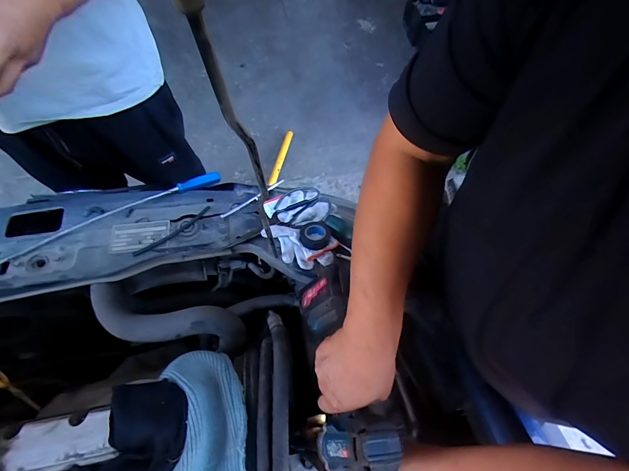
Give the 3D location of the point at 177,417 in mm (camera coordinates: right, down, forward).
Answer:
(-178, 236, 434)

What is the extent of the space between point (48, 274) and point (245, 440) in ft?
1.42

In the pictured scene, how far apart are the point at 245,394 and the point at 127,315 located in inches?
9.83

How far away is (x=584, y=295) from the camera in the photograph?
22.3 centimetres

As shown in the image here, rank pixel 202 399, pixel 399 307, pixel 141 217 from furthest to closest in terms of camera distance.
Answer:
pixel 141 217, pixel 202 399, pixel 399 307

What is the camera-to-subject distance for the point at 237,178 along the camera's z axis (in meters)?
1.63

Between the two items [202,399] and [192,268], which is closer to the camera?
[202,399]

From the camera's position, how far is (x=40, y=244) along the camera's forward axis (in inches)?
23.62

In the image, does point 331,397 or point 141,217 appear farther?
point 141,217

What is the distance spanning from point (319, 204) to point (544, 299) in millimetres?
450

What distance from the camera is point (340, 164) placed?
1.66m

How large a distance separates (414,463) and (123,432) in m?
0.37

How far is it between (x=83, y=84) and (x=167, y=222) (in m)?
0.27

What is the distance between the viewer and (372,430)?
0.36m

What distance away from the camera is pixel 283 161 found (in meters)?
1.57

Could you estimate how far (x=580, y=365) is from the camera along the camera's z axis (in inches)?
9.53

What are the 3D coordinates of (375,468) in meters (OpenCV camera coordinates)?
(0.063, 0.239, 0.344)

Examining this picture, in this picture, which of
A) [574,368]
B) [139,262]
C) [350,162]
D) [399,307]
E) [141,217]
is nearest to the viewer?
[574,368]

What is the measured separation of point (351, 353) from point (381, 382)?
49 millimetres

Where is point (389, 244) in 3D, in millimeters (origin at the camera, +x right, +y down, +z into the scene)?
(76, 9, 343)

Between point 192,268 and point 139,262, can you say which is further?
point 192,268

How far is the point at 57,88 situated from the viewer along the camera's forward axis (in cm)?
56.1

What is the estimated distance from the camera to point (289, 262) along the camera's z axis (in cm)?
58.8
